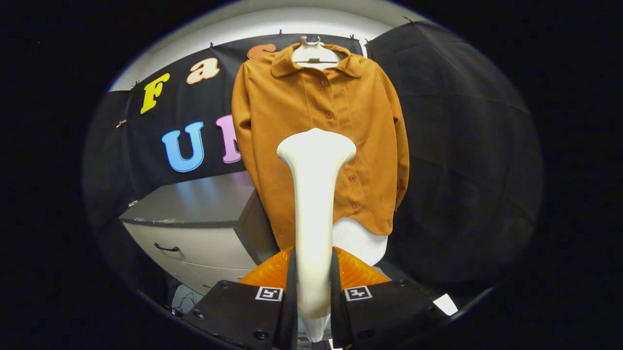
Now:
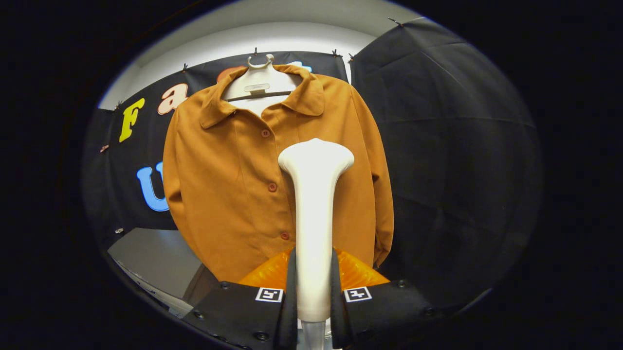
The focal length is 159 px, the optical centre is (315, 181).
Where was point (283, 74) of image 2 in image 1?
[329, 50]
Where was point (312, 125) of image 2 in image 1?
[354, 83]
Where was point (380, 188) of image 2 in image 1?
[398, 129]
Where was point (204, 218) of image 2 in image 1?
[271, 139]
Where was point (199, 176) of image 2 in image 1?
[271, 107]
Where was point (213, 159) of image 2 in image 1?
[284, 96]
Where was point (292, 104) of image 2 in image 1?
[342, 68]
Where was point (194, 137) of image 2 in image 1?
[267, 82]
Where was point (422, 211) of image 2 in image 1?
[429, 168]
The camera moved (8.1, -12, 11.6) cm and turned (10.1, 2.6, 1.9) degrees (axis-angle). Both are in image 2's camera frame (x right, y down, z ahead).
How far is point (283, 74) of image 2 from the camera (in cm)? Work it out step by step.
In image 1: (329, 50)
Lens distortion: too large to triangulate
Depth ~ 25.2 cm
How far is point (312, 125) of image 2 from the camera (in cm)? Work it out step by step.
In image 1: (354, 83)
Lens distortion: too large to triangulate
Depth ~ 25.9 cm
